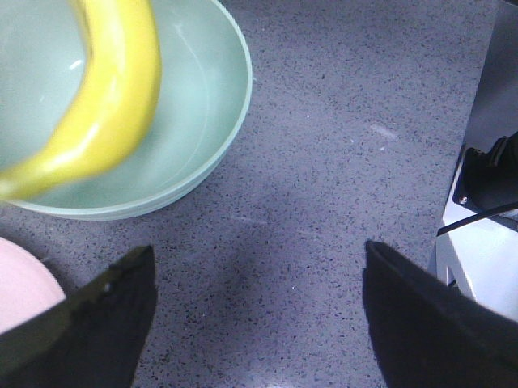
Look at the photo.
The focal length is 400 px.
**Question:** To line up the gripper with the banana at pixel (105,123), which way, left or right, should the banana at pixel (105,123) be moved in the camera's view?
[A] right
[B] left
**Answer:** [A]

**Question:** To get rid of the part of the plate at pixel (29,290) with a single half-width crop, which side should I cut away, left or right?
[A] right
[B] left
**Answer:** [B]

